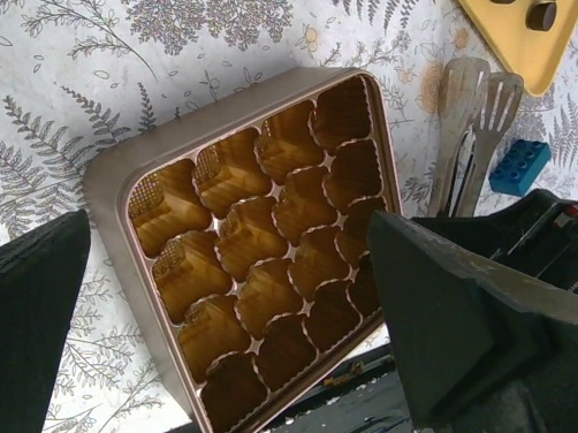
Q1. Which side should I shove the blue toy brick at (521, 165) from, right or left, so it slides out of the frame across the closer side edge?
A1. left

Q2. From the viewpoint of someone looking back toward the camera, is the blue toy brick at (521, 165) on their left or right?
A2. left

